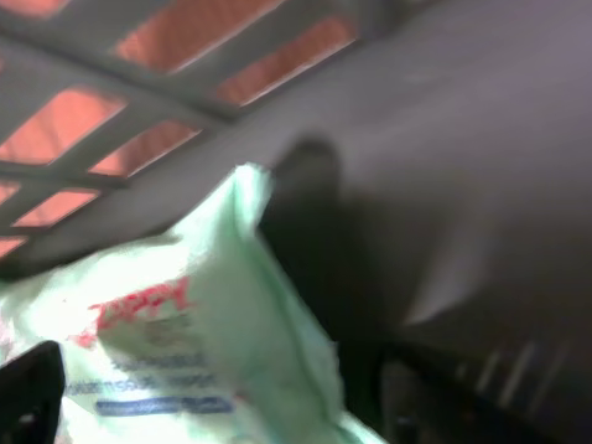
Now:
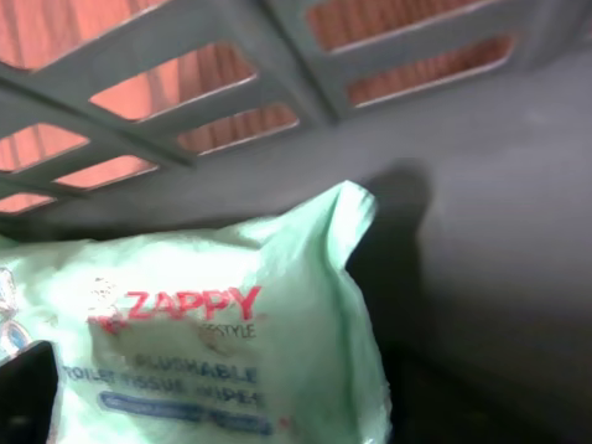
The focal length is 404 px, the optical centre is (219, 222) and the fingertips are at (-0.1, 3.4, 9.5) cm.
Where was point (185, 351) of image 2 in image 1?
[145, 349]
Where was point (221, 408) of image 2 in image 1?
[188, 395]
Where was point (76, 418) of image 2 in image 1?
[82, 431]
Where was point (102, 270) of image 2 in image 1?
[66, 292]
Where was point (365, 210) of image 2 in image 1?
[262, 185]
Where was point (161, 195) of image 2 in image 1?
[112, 216]
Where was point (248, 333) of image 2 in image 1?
[187, 321]
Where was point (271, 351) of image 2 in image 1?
[211, 333]
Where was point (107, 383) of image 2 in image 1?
[97, 393]
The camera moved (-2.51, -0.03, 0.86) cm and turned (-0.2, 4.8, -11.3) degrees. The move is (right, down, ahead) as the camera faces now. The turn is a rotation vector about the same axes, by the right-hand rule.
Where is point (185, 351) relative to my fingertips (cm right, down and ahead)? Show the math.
In image 1: (145, 349)
Lens distortion: small
Without the rotation = (145, 349) rotated by (0.2, -4.8, 11.3) degrees = (86, 330)
Shift in x = 86 − 185 = -99 px
Pixels from centre = 86 − 219 = -133 px
Depth = (focal length × move right − pixels from centre × move ahead) ÷ shift = (404 × (-2.51) − (-133) × 0.86) ÷ (-99) = (-1014.04 − (-114.38)) ÷ (-99) = -899.66 ÷ (-99) = 9.1 cm
Right of the camera = (x − centre x) × depth ÷ focal length = (185 − 219) × 9.1 ÷ 404 = -0.8 cm
Down from the camera = (y − centre y) × depth ÷ focal length = (351 − 222) × 9.1 ÷ 404 = 2.9 cm
Offset = (right, down, depth) − fingertips = (-0.8, 2.9, 9.1) − (-0.1, 3.4, 9.5) = (-0.7, -0.5, -0.4) cm
Would the fingertips close on that exact spot? yes
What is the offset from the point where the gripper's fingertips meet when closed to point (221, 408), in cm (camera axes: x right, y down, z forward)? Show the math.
In image 1: (188, 395)
Lens distortion: small
Without the rotation = (188, 395) rotated by (0.2, -4.8, 11.3) degrees = (120, 383)
Shift in x = 120 − 221 = -101 px
Pixels from centre = 120 − 219 = -99 px
Depth = (focal length × move right − pixels from centre × move ahead) ÷ shift = (404 × (-2.51) − (-99) × 0.86) ÷ (-101) = (-1014.04 − (-85.14)) ÷ (-101) = -928.9 ÷ (-101) = 9.2 cm
Right of the camera = (x − centre x) × depth ÷ focal length = (221 − 219) × 9.2 ÷ 404 = 0.0 cm
Down from the camera = (y − centre y) × depth ÷ focal length = (408 − 222) × 9.2 ÷ 404 = 4.2 cm
Offset = (right, down, depth) − fingertips = (0.0, 4.2, 9.2) − (-0.1, 3.4, 9.5) = (0.1, 0.8, -0.3) cm
Would the fingertips close on that exact spot? yes
